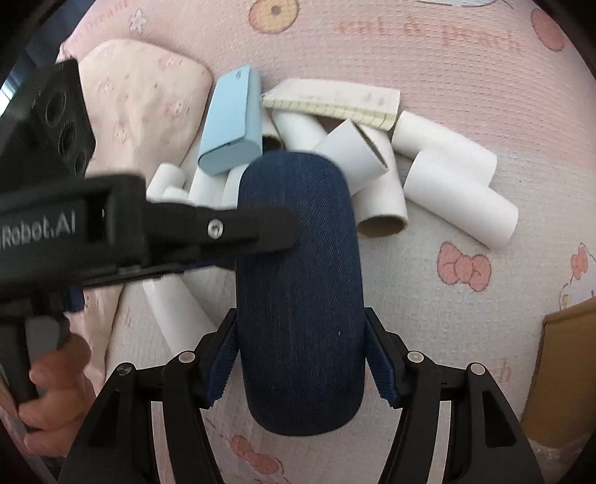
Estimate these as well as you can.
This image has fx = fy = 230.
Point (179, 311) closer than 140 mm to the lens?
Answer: no
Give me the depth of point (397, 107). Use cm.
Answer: 18.1 cm
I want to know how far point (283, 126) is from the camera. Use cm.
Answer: 21.4 cm
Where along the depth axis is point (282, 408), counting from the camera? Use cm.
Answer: 9.0 cm
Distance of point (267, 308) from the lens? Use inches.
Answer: 3.9 in
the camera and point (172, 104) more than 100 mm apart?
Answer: yes
